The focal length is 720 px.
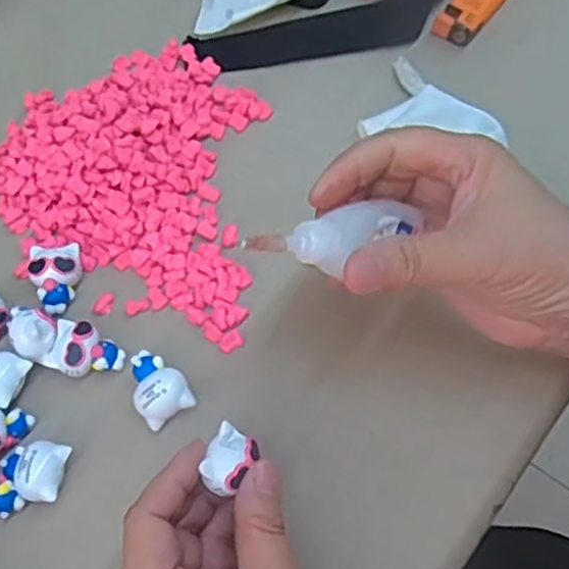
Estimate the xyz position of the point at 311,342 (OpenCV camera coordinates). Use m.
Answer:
(0.012, 0.028, 0.353)

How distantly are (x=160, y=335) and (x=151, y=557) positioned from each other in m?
0.123

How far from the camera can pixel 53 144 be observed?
0.381 meters

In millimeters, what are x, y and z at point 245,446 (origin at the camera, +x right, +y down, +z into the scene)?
(-16, 65, 290)

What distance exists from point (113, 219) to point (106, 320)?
5.4cm

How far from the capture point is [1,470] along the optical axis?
0.307m

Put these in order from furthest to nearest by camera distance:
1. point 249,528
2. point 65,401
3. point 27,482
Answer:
point 65,401
point 27,482
point 249,528

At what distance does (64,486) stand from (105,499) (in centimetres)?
1.9

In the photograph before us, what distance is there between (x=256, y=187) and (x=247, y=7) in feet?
0.408

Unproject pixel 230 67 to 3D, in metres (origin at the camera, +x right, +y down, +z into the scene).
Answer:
(-0.032, -0.127, 0.429)

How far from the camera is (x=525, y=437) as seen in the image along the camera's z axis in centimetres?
33.6

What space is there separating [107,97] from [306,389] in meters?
0.199

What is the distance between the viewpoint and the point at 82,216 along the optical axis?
14.54 inches

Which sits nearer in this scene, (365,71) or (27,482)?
(27,482)

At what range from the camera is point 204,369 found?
0.343 metres

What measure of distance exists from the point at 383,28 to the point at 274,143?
10.0 centimetres

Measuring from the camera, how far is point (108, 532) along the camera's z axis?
0.999 ft

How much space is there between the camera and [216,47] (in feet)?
1.424

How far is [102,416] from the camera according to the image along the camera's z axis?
1.071 feet

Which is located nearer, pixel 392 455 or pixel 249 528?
pixel 249 528

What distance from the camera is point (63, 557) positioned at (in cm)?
29.9

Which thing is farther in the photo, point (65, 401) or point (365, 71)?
point (365, 71)

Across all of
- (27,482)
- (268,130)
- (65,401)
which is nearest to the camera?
(27,482)
